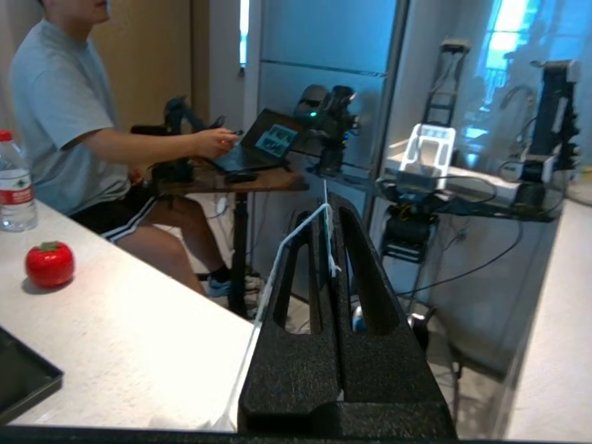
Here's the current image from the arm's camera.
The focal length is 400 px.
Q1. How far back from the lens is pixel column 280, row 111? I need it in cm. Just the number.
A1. 183

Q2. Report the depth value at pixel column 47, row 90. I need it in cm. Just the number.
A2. 109

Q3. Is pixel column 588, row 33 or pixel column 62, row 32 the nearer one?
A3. pixel column 62, row 32

